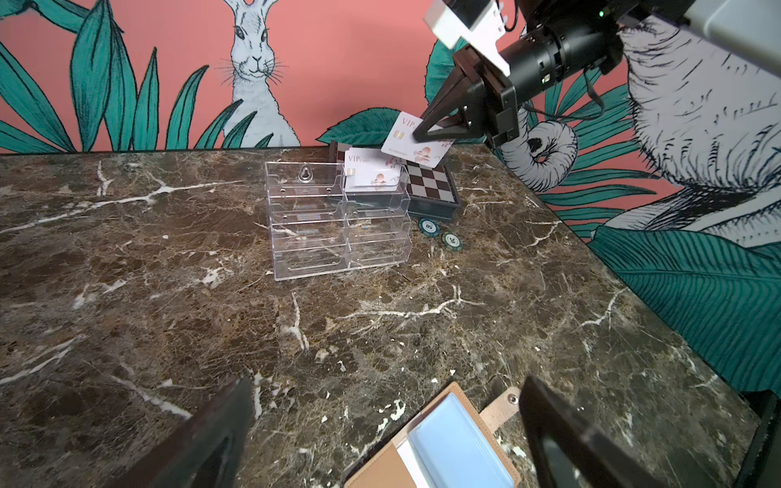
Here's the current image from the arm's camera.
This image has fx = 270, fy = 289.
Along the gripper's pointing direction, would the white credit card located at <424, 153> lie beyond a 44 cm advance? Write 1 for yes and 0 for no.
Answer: 0
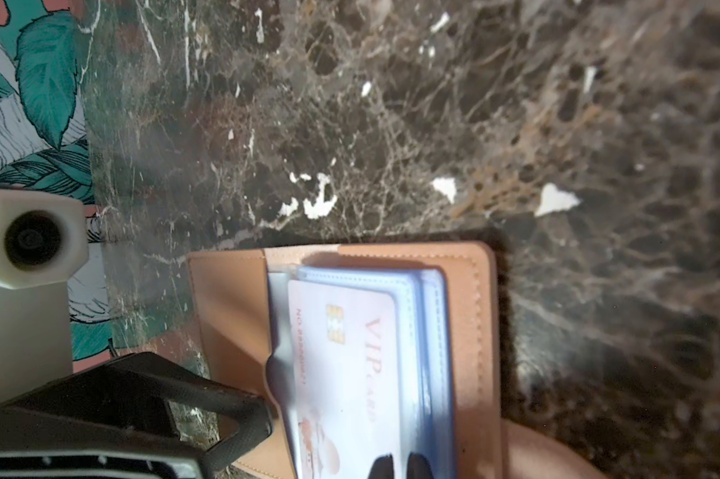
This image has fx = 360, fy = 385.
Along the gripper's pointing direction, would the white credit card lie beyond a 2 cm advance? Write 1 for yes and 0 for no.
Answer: 1
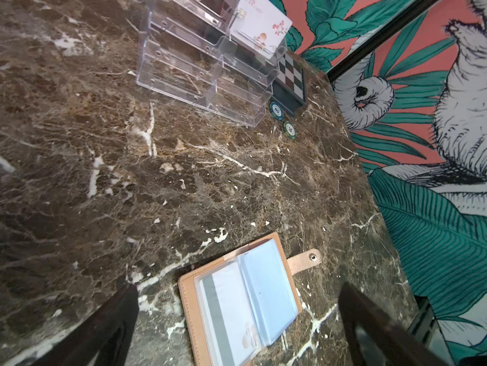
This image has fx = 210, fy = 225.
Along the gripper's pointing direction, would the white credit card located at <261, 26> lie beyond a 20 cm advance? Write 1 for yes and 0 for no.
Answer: 1
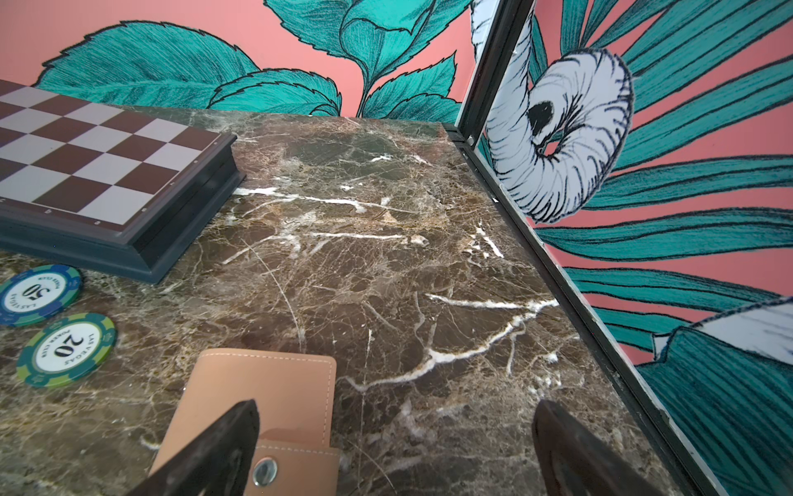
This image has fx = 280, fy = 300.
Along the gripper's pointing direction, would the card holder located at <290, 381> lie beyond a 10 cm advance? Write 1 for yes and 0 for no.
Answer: 0
